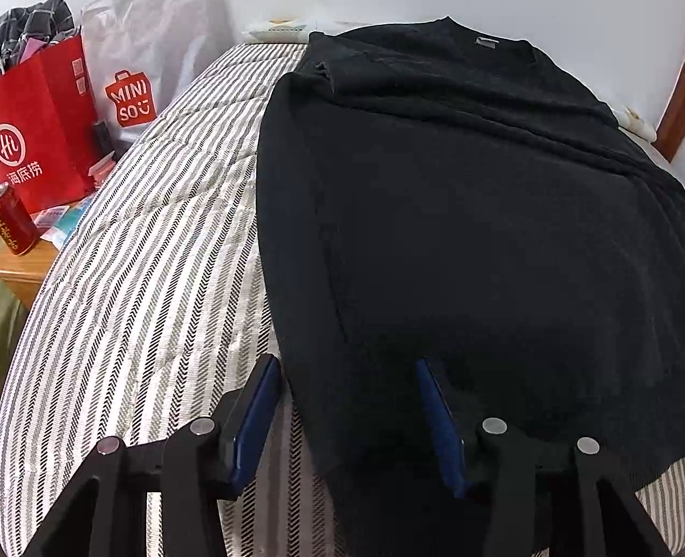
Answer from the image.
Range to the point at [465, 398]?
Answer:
9.1 centimeters
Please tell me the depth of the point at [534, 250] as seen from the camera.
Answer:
16.1 centimeters
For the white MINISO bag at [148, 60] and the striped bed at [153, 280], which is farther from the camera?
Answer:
the white MINISO bag
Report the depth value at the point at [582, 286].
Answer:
14.8 centimeters
